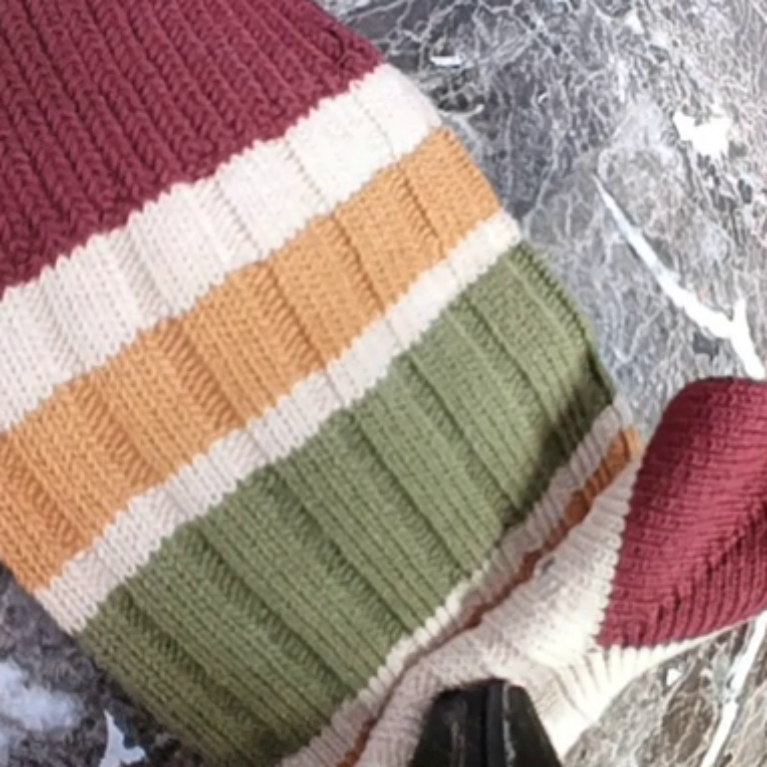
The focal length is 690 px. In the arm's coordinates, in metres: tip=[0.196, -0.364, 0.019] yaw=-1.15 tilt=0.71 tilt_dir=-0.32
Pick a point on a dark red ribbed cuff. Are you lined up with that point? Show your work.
Dark red ribbed cuff: pixel (71, 65)
Where the gripper would land, going straight down: (441, 682)
Offset right in the image ≈ -0.057 m
Offset up in the image ≈ 0.084 m
Image right, in the arm's axes = (cos(yaw), sin(yaw)) = (cos(-1.15), sin(-1.15)) = (0.408, -0.913)
Image up, in the arm's axes = (-sin(yaw), cos(yaw)) = (0.913, 0.408)
Move = offset right × image right + offset up × image up = -0.057 × (0.408, -0.913) + 0.084 × (0.913, 0.408) = (0.053, 0.086) m
New position = tip + move = (0.196, -0.364) + (0.053, 0.086) = (0.249, -0.278) m
Length of the move = √(0.053² + 0.086²) = 0.101 m
Lined up (within 0.02 m)? 0.101 ≥ 0.02, so no
